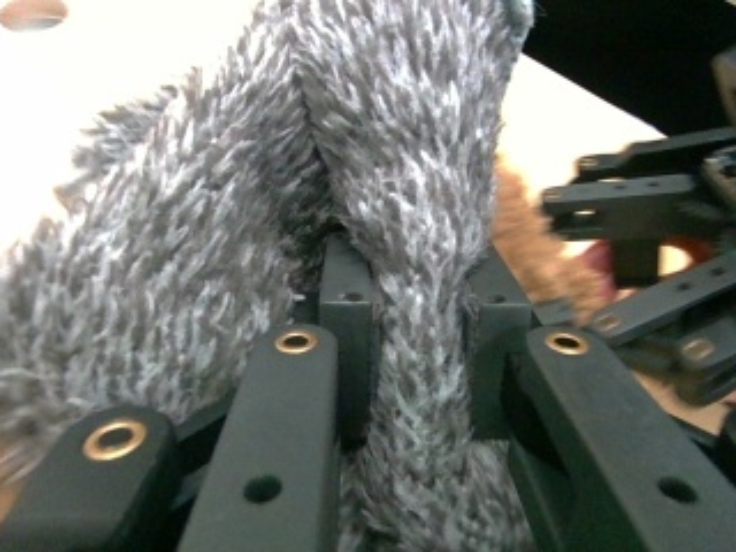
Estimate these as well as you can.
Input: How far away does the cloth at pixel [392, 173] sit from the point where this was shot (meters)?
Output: About 0.089 meters
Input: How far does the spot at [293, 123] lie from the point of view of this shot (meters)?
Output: About 0.096 meters
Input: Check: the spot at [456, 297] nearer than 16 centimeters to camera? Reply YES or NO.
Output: YES
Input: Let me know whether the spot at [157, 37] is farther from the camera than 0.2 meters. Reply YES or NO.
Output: YES
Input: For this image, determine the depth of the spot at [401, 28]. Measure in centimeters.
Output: About 8.8 centimeters
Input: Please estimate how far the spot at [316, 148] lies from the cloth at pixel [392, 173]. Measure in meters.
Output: About 0.019 meters
